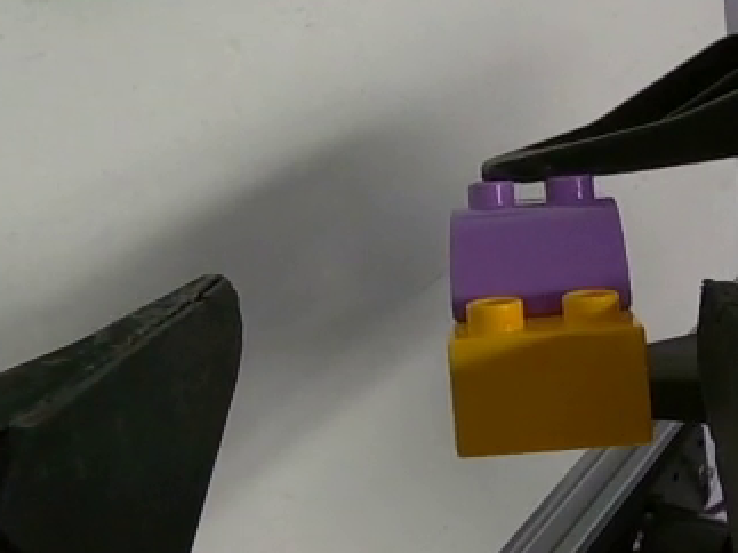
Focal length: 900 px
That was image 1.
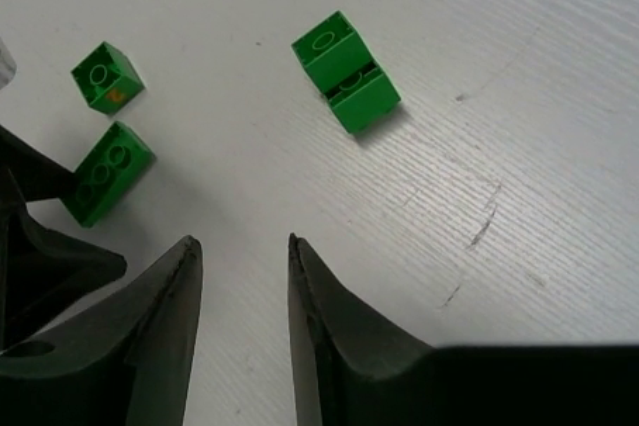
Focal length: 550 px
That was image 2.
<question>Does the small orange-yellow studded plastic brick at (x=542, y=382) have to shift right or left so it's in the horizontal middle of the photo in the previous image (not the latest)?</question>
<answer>Left</answer>
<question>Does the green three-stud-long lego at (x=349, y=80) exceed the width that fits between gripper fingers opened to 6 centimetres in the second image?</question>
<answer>Nope</answer>
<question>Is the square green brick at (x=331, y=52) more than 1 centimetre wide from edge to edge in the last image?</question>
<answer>Yep</answer>
